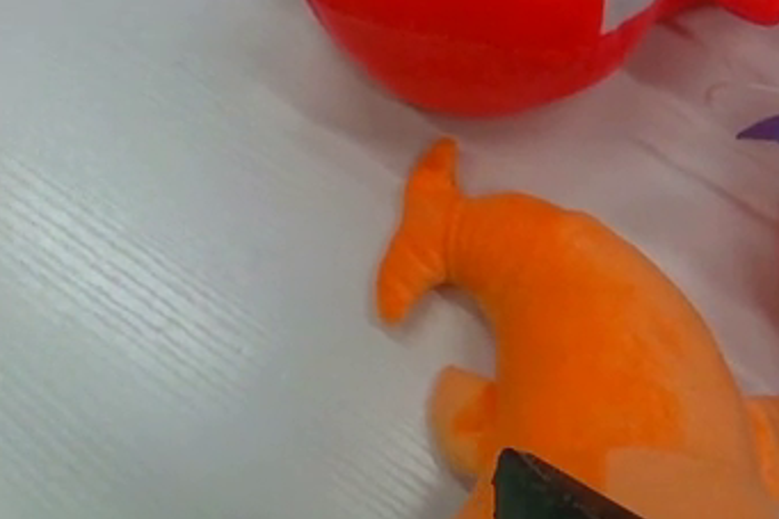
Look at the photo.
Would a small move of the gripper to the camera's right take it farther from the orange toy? no
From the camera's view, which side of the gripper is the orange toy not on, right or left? left
